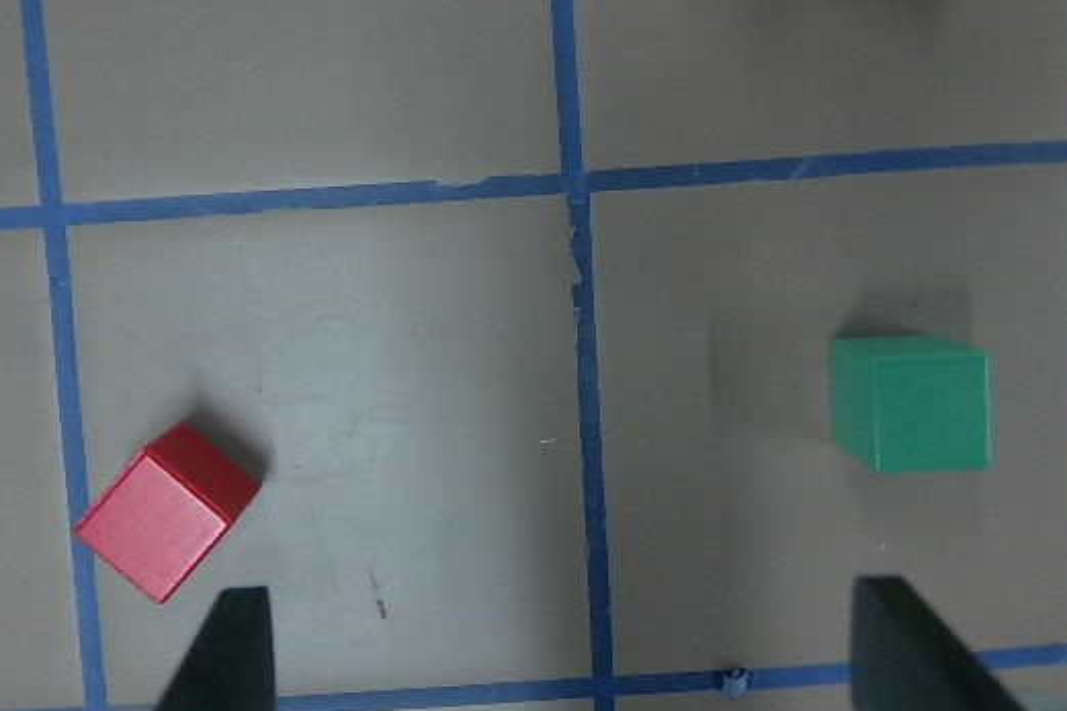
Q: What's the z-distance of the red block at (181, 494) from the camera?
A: From the lens, the red block at (181, 494) is about 39.5cm away.
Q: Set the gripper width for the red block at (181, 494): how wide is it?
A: A grasp on the red block at (181, 494) requires a jaw opening of about 6.5cm.
